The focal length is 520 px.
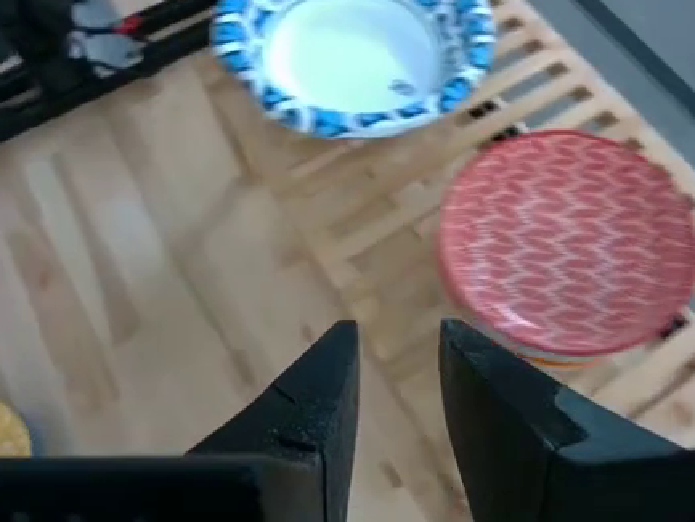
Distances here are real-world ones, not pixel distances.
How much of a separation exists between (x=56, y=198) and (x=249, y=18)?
0.325 meters

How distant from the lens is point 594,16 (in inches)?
66.33

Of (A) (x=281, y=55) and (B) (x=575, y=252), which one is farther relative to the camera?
(A) (x=281, y=55)

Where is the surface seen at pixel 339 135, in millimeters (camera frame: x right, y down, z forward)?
(-5, -76, 318)

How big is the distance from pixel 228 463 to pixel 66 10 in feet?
2.025

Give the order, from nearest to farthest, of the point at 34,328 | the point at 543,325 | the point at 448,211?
the point at 543,325 → the point at 448,211 → the point at 34,328

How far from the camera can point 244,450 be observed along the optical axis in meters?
0.059

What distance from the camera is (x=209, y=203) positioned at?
0.548m

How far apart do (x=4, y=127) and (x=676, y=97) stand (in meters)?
1.717

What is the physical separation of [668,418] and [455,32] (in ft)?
0.929

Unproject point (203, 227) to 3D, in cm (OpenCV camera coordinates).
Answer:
(-14.6, -3.4, 53.8)

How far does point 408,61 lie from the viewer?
1.265 feet

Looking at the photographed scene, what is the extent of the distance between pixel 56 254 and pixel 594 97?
0.510 meters

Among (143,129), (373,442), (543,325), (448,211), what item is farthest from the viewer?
(143,129)

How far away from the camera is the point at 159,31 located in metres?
0.626

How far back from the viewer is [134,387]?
1.569 feet

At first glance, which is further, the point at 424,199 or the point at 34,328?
the point at 34,328

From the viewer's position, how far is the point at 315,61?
382 mm

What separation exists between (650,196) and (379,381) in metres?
0.288

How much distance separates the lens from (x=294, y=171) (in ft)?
1.196

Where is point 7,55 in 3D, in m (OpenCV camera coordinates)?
(-0.201, -0.122, 0.313)

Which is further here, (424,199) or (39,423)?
(39,423)

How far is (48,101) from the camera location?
586mm
